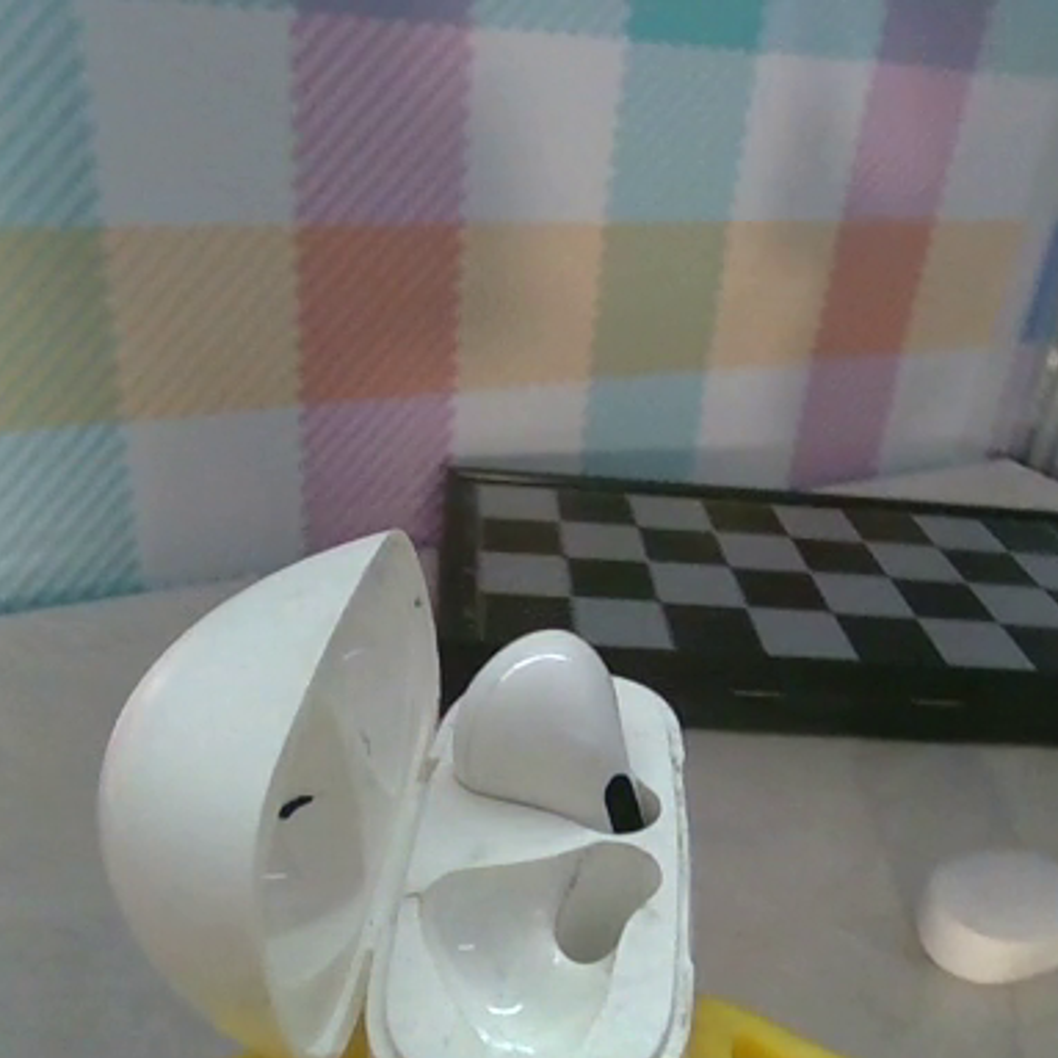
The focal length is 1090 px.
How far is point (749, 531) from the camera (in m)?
0.560
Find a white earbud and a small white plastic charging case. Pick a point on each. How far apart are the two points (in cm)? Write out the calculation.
White earbud: at (537, 730), depth ≈ 7.9 cm
Small white plastic charging case: at (310, 877), depth ≈ 6.6 cm
Difference in the image plane ≈ 1.6 cm
Depth difference = 7.9 - 6.6 = 1.3 cm
Straight-line distance = √(difference in the image plane² + depth difference²) = √(1.6² + 1.3²) = 2.1 cm
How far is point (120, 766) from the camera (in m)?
0.065
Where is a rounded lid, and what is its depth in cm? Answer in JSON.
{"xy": [266, 747], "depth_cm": 6.1}
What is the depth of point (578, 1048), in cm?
6.2
